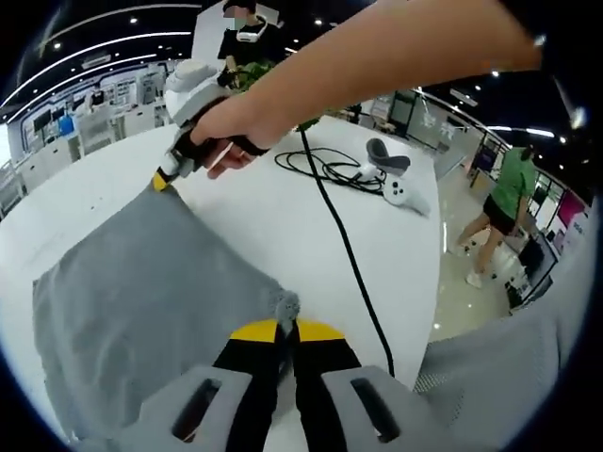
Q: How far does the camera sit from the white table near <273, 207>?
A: 35 cm
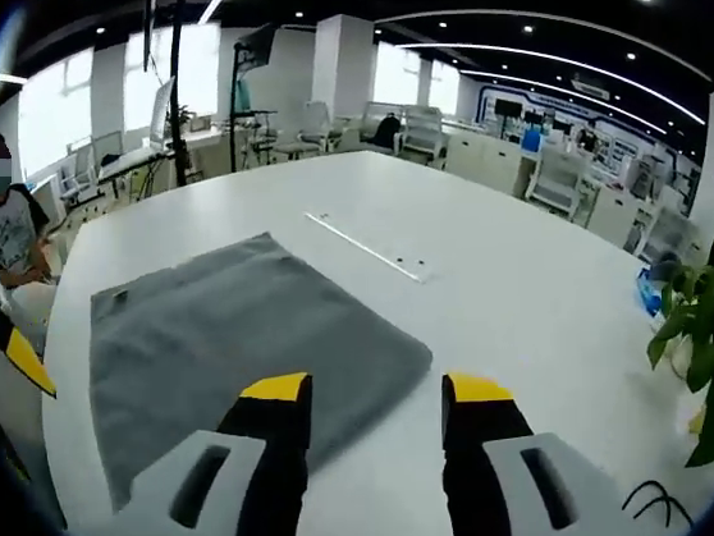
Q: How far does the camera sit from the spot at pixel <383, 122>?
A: 254 cm
